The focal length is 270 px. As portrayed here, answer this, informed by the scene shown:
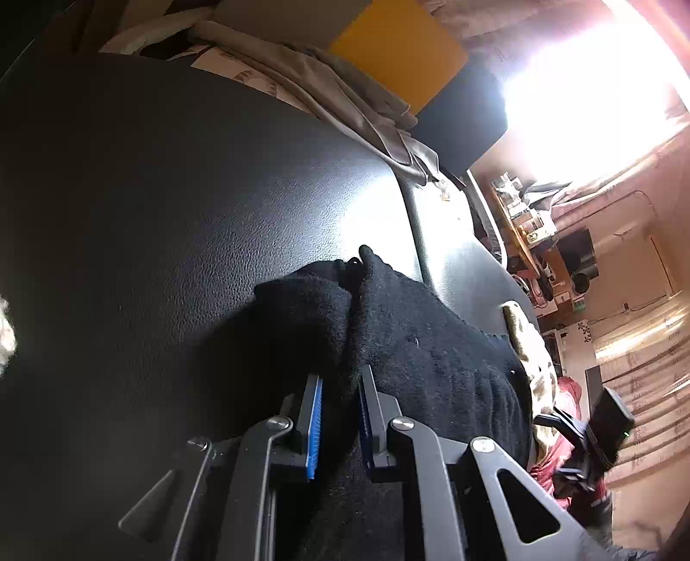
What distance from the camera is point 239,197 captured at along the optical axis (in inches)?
7.08

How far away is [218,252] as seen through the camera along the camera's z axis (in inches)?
6.14

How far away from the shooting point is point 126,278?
0.366 feet

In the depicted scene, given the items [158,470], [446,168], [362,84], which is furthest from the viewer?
[446,168]

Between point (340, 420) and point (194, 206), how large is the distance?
16.0 centimetres

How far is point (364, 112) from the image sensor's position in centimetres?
59.9

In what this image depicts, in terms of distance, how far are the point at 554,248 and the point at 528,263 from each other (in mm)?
987

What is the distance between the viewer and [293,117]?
26.9 centimetres

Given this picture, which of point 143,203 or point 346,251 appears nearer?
point 143,203

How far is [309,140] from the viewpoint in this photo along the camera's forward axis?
27.0 centimetres

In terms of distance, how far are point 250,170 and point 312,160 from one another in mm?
86

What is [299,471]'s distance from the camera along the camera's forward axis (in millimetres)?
66

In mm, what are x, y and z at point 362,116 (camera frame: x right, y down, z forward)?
(59, -457, 552)

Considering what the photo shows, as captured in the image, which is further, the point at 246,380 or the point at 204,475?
the point at 246,380

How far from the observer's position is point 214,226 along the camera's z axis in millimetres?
160

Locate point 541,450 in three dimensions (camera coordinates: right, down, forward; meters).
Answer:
(0.503, 0.376, 0.432)

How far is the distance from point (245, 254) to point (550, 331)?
3.144 metres
